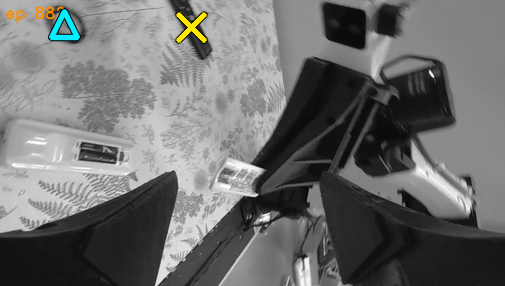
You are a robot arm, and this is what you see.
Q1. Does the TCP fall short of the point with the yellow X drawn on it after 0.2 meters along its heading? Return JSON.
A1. {"estimate": true}

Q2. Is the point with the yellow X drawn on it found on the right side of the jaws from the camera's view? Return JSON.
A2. {"estimate": false}

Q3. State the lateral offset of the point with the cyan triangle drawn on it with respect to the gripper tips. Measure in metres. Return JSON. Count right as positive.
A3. {"right_m": -0.211}

